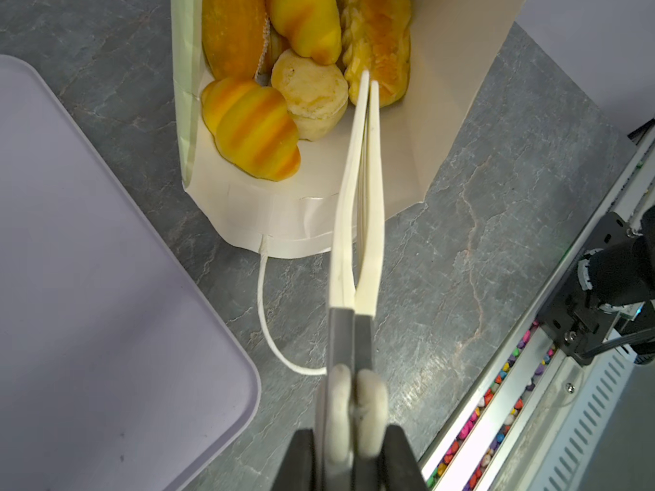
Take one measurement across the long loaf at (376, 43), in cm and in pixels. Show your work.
Physical size: about 6.4 cm
Edge pixels: (342, 43), (411, 43)
Apparent size = 411 - 342 = 69 px
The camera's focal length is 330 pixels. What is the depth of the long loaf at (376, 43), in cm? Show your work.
Depth = focal length * physical size / apparent size = 330 * 6.4 / 69 = 30.6 cm
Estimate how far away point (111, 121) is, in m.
0.309
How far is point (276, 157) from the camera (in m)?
0.269
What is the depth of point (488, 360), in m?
0.328
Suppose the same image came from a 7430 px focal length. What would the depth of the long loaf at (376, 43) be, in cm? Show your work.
Depth = focal length * physical size / apparent size = 7430 * 6.4 / 69 = 689.2 cm
